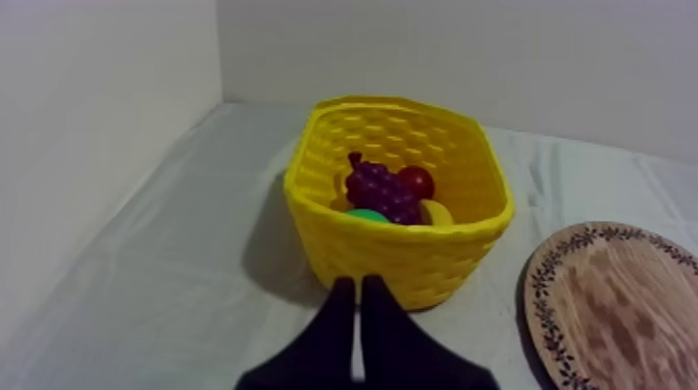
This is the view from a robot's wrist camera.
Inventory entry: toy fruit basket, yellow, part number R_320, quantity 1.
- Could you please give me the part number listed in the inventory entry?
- R_320
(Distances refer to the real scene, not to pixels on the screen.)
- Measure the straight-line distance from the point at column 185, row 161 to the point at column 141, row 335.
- Roughly 30.1 centimetres in a straight line.
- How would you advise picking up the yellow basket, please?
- Grip the rim and keep it upright
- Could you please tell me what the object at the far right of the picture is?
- A wooden board with a leafy border
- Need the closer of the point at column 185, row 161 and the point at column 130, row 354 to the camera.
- The point at column 130, row 354 is closer to the camera.
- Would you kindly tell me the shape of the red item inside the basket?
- Round, like a ball
